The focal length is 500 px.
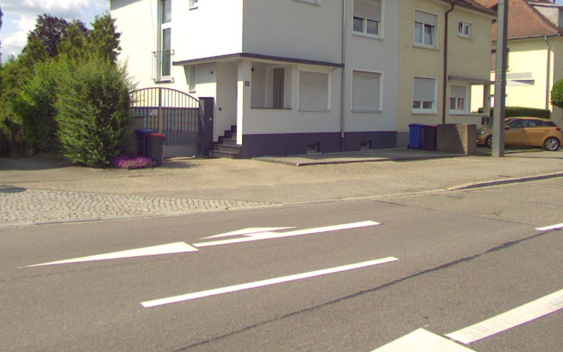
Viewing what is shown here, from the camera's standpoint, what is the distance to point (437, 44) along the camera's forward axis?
2420 cm

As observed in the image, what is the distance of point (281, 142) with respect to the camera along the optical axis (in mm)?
17223

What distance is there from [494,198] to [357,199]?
2692 mm

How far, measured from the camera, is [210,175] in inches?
485

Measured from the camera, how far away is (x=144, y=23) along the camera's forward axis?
20.2m

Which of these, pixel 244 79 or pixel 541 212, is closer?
pixel 541 212

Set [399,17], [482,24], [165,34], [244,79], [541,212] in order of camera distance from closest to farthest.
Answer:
1. [541,212]
2. [244,79]
3. [165,34]
4. [399,17]
5. [482,24]

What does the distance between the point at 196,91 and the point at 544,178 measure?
36.2 ft

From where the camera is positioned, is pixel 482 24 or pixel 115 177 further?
pixel 482 24

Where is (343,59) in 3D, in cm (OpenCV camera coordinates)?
(234, -426, 1909)

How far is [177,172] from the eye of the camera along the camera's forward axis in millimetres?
12306

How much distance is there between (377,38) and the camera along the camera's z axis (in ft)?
66.9

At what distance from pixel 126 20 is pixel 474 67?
17363mm

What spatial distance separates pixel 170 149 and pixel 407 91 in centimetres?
1113

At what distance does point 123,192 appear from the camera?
9605 millimetres

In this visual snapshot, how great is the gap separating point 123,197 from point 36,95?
8.75 m

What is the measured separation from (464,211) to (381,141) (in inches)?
492

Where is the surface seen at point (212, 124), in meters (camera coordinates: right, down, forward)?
(-2.37, -1.68, 17.04)

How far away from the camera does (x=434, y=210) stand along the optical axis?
888 centimetres

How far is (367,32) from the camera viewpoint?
66.2ft

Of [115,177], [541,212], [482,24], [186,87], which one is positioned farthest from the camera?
[482,24]

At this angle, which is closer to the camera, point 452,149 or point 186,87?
point 186,87

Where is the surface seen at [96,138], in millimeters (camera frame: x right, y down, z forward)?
(-4746, -908, 12575)
